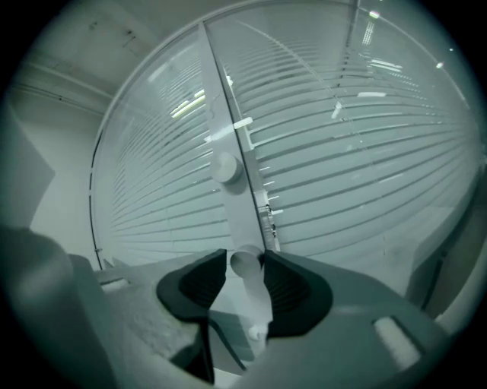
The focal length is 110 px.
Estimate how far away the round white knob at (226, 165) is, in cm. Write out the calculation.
Actual span ≈ 3.1 cm
Opposite edges: (218, 181), (232, 155)
Apparent span = sqrt((232 - 218)^2 + (181 - 155)^2) = 30 px
Depth = focal length * actual span / apparent span = 110 * 3.1 / 30 = 11.4 cm
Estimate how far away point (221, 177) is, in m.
0.115
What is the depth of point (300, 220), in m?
0.127
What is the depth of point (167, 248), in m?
0.197
